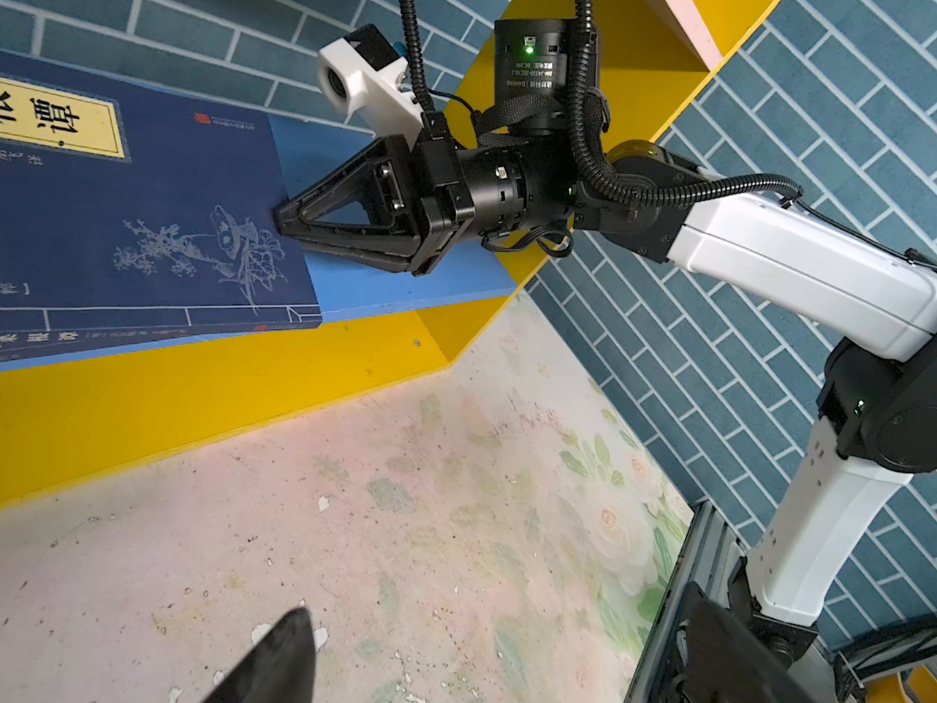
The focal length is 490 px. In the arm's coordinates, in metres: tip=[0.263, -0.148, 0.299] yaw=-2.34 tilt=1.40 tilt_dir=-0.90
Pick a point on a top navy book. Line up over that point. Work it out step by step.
Top navy book: pixel (33, 194)
Going straight down, the gripper lands: below the picture
Gap right in the picture ≈ -0.164 m
Gap up in the picture ≈ 0.162 m
Picture right, in the arm's axes = (cos(yaw), sin(yaw)) = (cos(-2.34), sin(-2.34)) = (-0.696, -0.718)
Picture up, in the arm's axes = (-sin(yaw), cos(yaw)) = (0.718, -0.696)
Move = gap right * picture right + gap up * picture up = -0.164 * (-0.696, -0.718) + 0.162 * (0.718, -0.696) = (0.230, 0.005) m
Target = tip + move = (0.263, -0.148) + (0.230, 0.005) = (0.493, -0.143) m
Length of the move = sqrt(0.230^2 + 0.005^2) = 0.230 m
Lined up to begin with (within 0.02 m)? 0.230 >= 0.02, so no
